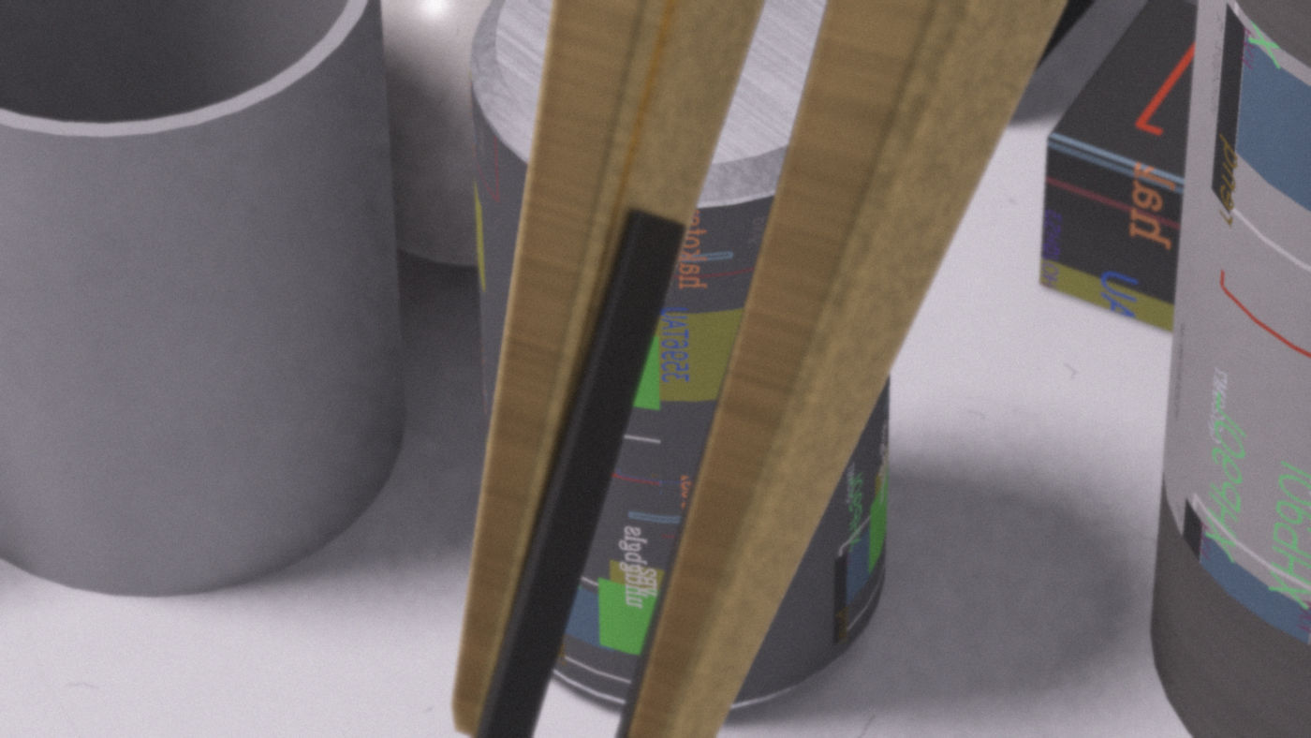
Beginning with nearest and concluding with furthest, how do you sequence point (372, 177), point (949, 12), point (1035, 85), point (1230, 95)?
point (949, 12), point (1230, 95), point (372, 177), point (1035, 85)

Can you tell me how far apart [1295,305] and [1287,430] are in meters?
0.026

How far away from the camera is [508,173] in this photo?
83.6 centimetres

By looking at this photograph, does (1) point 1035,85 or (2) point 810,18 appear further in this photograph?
(1) point 1035,85

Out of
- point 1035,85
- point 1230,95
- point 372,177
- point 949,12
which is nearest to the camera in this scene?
point 949,12

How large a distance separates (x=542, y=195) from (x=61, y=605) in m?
0.532

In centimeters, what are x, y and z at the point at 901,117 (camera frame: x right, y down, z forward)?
(1.7, -1.8, 38.9)

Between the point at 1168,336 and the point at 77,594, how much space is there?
19.7 centimetres

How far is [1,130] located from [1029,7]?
0.480 meters

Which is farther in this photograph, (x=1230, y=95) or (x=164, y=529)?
(x=164, y=529)

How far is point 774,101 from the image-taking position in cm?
83.1

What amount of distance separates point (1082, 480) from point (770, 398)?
1.823 ft

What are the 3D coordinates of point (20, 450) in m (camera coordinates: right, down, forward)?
(-0.105, 0.014, 0.909)

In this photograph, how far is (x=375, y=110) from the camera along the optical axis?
35.12 inches

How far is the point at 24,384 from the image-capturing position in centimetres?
89.6

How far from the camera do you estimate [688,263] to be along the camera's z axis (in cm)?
83.0

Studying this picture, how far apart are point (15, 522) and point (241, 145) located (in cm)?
9.6

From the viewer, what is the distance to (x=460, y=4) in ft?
3.077

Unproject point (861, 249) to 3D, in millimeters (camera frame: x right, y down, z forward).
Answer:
(15, -8, 390)

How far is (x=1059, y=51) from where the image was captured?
102.3 centimetres

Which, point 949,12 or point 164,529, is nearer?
point 949,12

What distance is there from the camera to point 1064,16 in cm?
102.2

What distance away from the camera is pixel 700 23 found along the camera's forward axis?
40.5 cm
